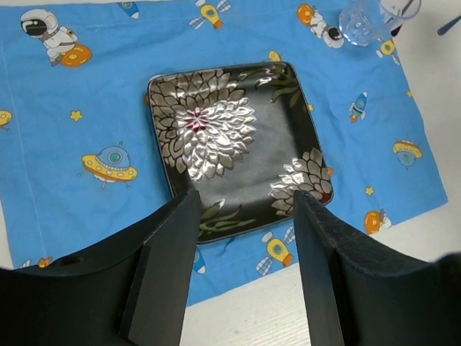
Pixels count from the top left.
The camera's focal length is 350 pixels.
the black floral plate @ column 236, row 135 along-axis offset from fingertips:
20.4 centimeters
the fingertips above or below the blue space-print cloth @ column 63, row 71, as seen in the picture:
below
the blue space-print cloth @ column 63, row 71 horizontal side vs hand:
left
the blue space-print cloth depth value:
37.2 centimeters
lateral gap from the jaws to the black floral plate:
1.9 centimeters to the left
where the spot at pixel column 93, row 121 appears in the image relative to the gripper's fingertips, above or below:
above
